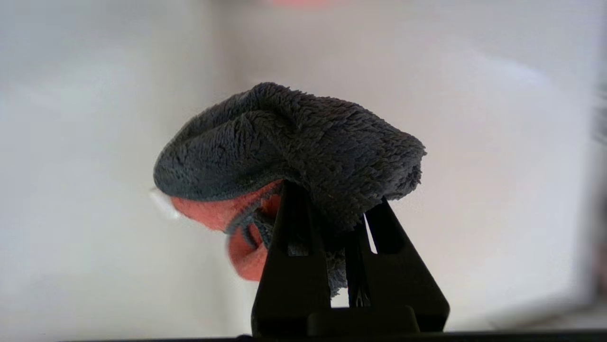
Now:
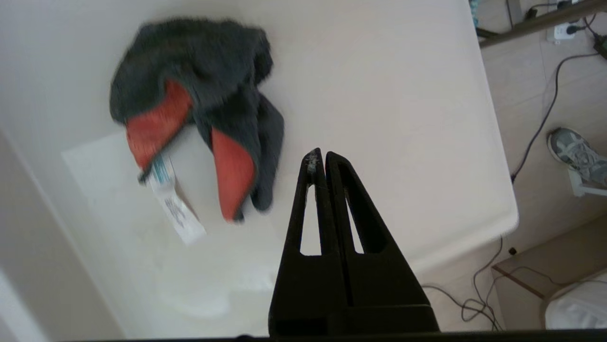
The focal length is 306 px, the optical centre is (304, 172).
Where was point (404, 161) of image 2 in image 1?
[519, 237]
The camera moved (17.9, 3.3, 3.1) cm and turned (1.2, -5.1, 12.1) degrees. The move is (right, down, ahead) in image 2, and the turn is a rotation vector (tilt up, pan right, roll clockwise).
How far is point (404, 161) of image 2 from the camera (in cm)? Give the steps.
Same point in image 1: (519, 237)
Lens distortion: small
With the camera's turn undone = (519, 237) rotated by (-1.2, 5.1, -12.1) degrees = (574, 195)
Shift in x = 574 − 404 = 170 px
Pixels from centre = 574 − 304 = 270 px
Depth = (focal length × move right − pixels from centre × move ahead) ÷ shift = (306 × 17.9 − 270 × 3.1) ÷ 170 = (5477.4 − 837) ÷ 170 = 4640.4 ÷ 170 = 27.3 cm
